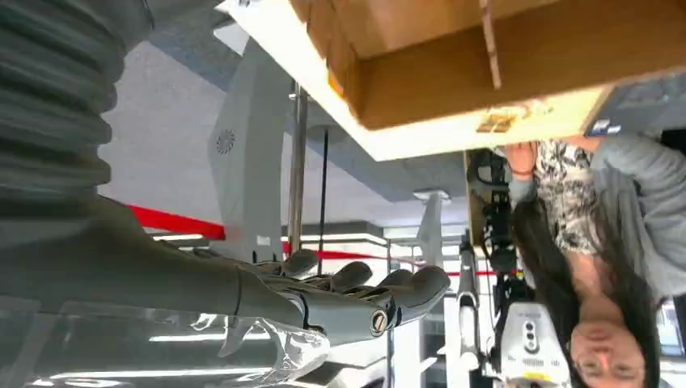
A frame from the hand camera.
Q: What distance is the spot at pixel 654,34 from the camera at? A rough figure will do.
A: I'd say 7 in.
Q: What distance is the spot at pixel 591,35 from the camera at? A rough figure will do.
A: I'd say 8 in.
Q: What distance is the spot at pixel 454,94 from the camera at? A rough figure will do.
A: I'd say 9 in.
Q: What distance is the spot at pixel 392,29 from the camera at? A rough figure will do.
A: I'd say 10 in.
